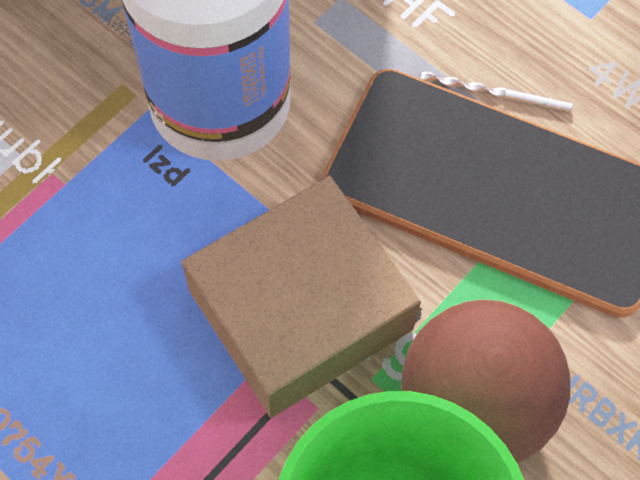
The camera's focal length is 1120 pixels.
Q: Is pixel (350, 158) or the ball located at (494, 371) the nearer one? Answer in a sentence.
A: Checking pixel (350, 158) against the ball located at (494, 371), the one with less depth is the ball located at (494, 371).
Q: Compute the depth of the phone located at (494, 189) in camera coordinates. In centimetres, please. Answer in a sentence.
A: The phone located at (494, 189) appears at a camera distance of 47.4cm.
Q: If I drew a straight line from the ball located at (494, 371) to the box located at (301, 295), how long would it be? In centimetres, please. Answer in a sentence.
A: The distance of the ball located at (494, 371) from the box located at (301, 295) is about 8.1cm.
Q: How far apart are the phone located at (494, 189) and pixel (363, 322) in real space, point to point? In centimetres, please. Answer in a sentence.
A: As the crow flies, the phone located at (494, 189) to pixel (363, 322) is 9.4cm.
